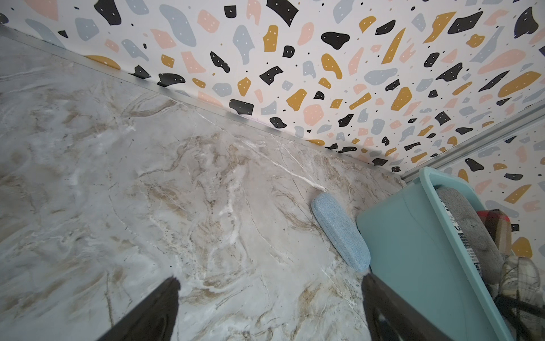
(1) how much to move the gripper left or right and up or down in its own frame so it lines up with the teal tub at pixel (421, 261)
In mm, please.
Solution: You'd move 247 mm to the right and 165 mm down.
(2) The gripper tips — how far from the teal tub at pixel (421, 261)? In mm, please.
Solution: Distance is 335 mm.
